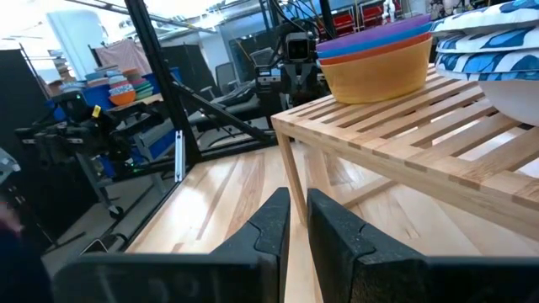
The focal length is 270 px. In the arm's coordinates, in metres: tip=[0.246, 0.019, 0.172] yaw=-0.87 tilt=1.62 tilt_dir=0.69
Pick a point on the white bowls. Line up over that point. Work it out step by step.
White bowls: pixel (497, 50)
Going straight down, the gripper lands: below the image
Error right in the image ≈ 0.099 m
Error up in the image ≈ 0.026 m
Image right, in the arm's axes = (cos(yaw), sin(yaw)) = (cos(-0.87), sin(-0.87)) = (0.645, -0.764)
Image up, in the arm's axes = (-sin(yaw), cos(yaw)) = (0.764, 0.645)
Move = error right × image right + error up × image up = 0.099 × (0.645, -0.764) + 0.026 × (0.764, 0.645) = (0.084, -0.059) m
Target = tip + move = (0.246, 0.019) + (0.084, -0.059) = (0.330, -0.040) m
Length of the move = √(0.084² + (-0.059)²) = 0.103 m
Already lined up (within 0.02 m)? 0.103 ≥ 0.02, so no
